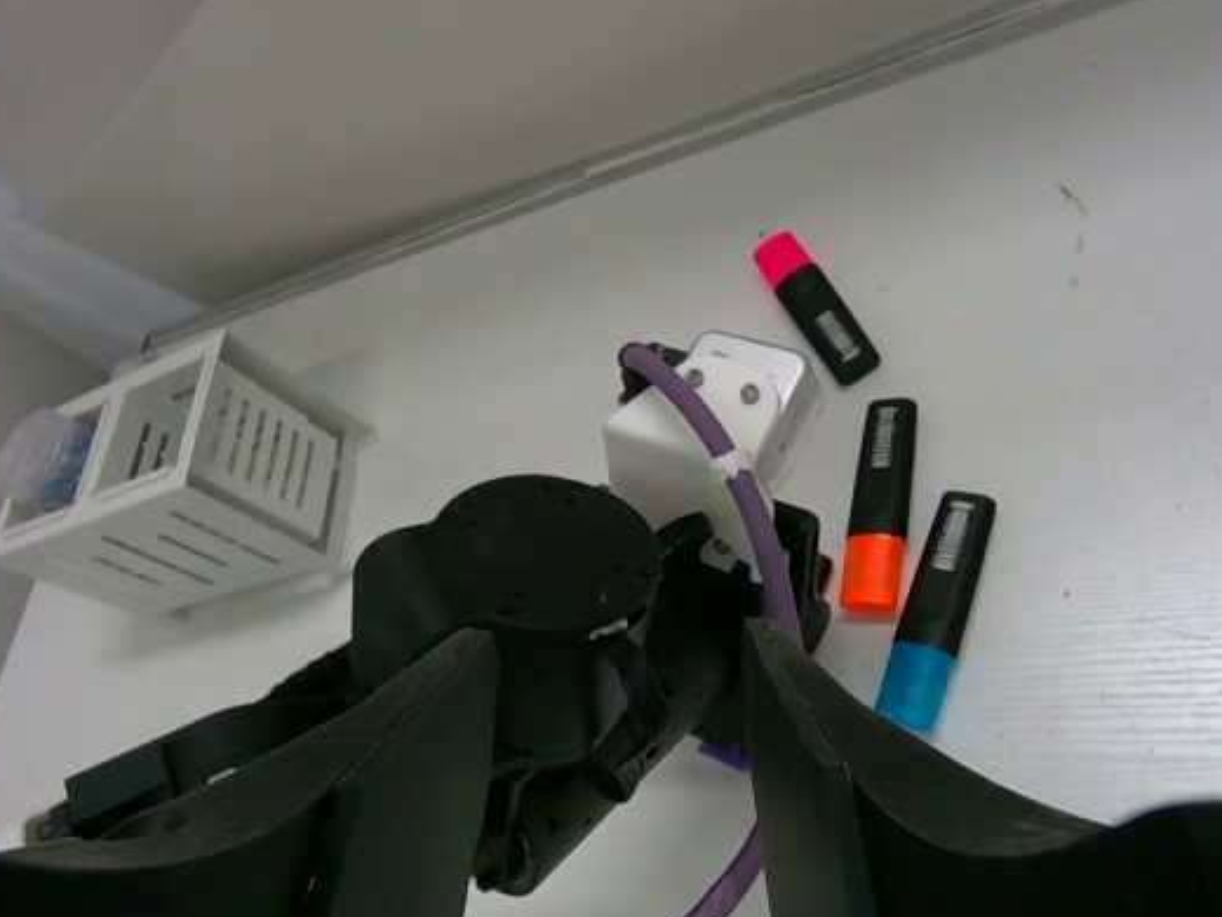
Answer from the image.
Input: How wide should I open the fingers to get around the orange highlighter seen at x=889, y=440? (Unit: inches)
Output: roughly 1.0 in
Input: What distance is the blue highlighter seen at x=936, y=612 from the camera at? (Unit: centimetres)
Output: roughly 38.5 cm
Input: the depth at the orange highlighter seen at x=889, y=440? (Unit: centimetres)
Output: roughly 43.1 cm
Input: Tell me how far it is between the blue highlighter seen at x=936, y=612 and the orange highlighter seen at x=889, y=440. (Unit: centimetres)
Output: roughly 8.8 cm
